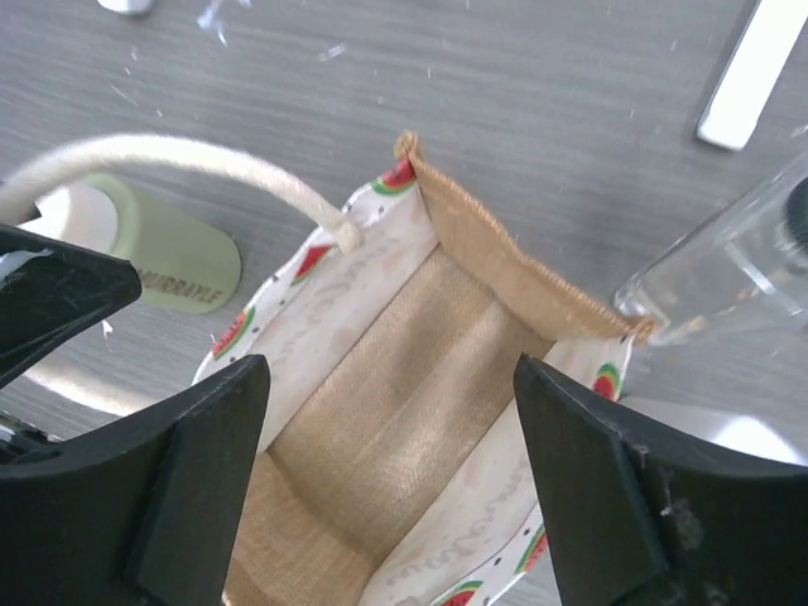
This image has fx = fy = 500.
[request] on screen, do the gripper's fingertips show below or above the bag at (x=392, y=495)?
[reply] Above.
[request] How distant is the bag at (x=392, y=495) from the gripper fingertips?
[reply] 225 millimetres.
